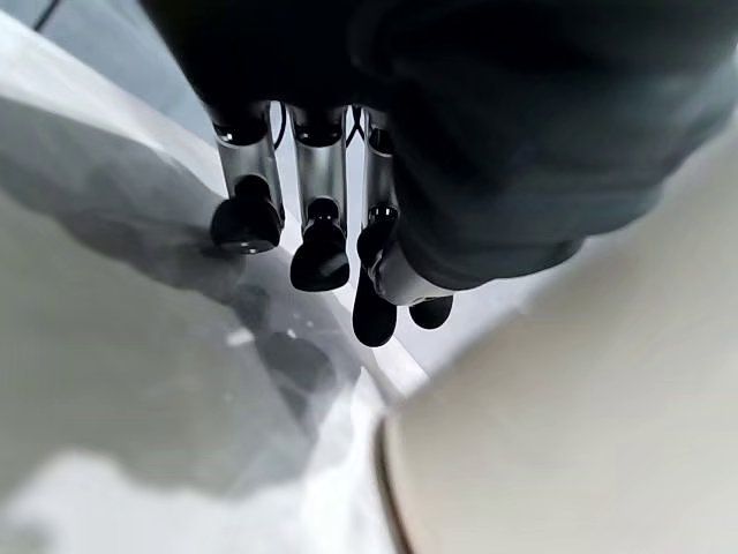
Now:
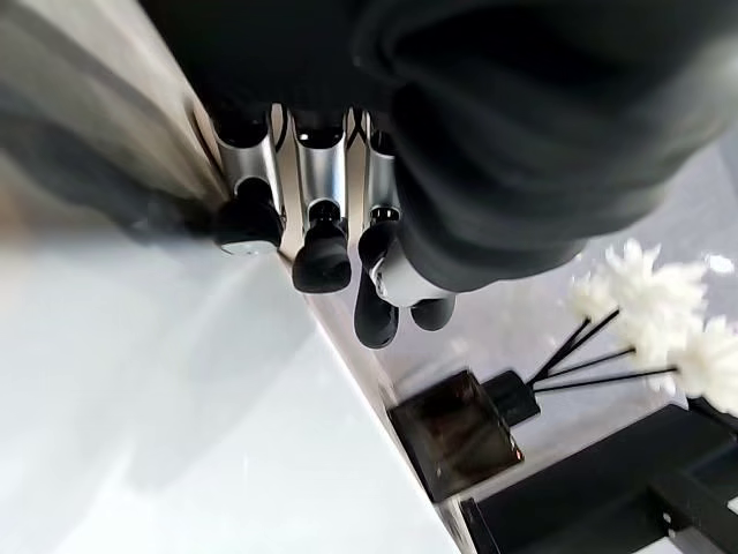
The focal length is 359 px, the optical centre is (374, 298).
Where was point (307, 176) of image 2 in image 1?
moved
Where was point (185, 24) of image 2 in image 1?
on the gripper
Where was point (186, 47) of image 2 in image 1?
on the gripper
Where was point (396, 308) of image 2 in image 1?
on the gripper
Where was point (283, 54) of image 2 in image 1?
on the gripper
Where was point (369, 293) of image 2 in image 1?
on the gripper
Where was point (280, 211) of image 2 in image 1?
on the gripper
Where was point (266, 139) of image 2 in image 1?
on the gripper
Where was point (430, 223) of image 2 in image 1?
on the gripper
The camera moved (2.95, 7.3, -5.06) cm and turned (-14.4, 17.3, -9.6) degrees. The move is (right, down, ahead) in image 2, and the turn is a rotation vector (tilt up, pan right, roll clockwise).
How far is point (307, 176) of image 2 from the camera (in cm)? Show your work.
In image 1: it moved, so can't triangulate
Depth ≈ 12.6 cm
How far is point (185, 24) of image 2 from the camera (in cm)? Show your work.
In image 1: it moves with the camera, so can't triangulate
Depth ≈ 6.0 cm
